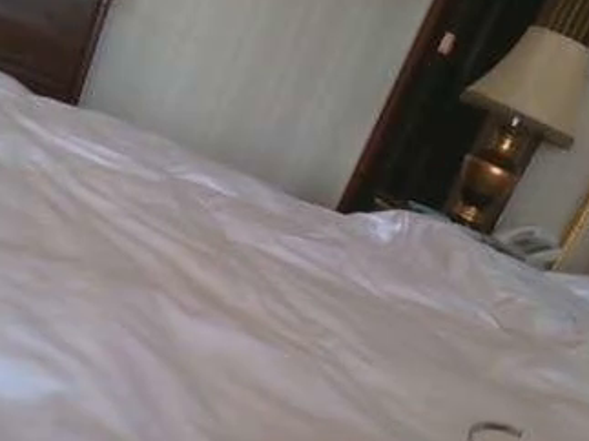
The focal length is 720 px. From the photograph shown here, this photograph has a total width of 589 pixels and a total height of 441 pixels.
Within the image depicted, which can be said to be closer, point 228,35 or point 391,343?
point 391,343

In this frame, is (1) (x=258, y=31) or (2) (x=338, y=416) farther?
(1) (x=258, y=31)

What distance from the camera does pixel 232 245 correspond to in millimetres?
1006

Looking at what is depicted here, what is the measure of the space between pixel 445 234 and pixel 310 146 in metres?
2.291

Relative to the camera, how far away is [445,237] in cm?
167.6

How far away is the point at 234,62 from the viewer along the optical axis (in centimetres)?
361.4

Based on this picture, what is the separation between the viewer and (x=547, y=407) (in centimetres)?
87.0

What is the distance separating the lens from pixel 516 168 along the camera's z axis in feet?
9.050

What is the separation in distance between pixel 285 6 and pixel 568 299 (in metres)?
2.458

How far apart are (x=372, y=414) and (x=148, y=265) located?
28.3 cm

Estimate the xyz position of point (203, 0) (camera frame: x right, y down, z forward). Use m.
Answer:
(-0.428, -1.012, 3.463)

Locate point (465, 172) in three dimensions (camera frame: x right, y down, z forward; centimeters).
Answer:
(63.7, -17.4, 276.0)

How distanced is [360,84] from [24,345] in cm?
355.8

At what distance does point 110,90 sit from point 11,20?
0.740 m

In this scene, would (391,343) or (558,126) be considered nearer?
(391,343)

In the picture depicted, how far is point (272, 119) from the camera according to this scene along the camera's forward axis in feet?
12.419

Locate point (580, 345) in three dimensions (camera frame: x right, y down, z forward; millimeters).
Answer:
(471, 207, 1190)

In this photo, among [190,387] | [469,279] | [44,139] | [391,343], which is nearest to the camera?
[190,387]

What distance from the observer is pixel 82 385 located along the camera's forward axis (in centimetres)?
46.5

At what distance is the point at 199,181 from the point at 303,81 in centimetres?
247.7

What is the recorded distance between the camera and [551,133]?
8.623 feet

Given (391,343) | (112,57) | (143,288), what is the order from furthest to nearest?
(112,57)
(391,343)
(143,288)

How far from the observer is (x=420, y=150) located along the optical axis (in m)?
4.004
